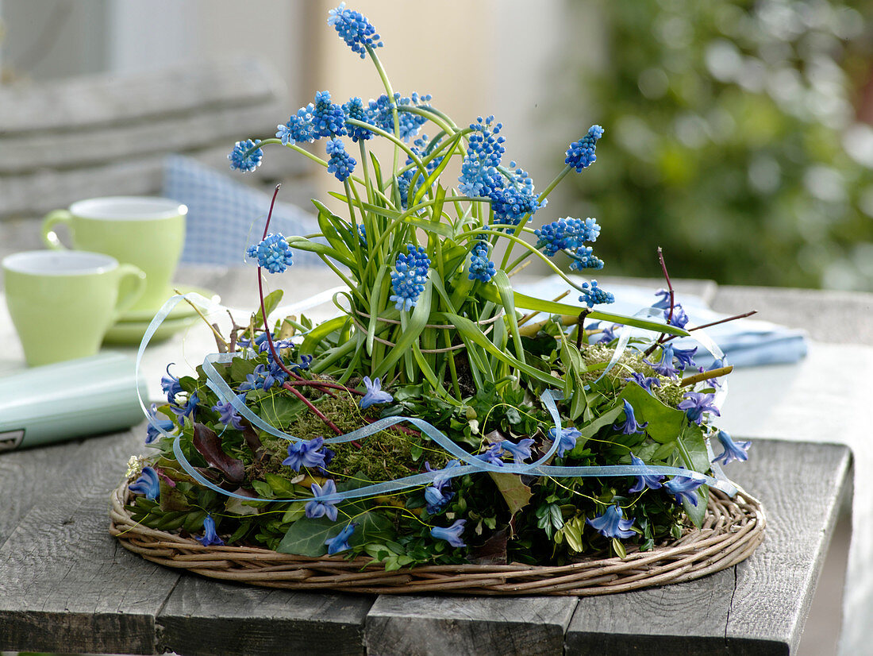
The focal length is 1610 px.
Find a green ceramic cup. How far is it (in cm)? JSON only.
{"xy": [127, 237], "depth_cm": 133.7}
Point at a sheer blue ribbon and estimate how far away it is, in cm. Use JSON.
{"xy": [394, 421], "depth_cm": 89.4}
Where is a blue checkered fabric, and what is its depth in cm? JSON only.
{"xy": [228, 214], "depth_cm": 191.3}
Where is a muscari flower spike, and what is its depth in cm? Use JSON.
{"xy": [409, 277], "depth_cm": 88.5}
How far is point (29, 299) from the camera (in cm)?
121.9
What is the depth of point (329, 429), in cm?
91.6
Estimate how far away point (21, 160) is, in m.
1.945
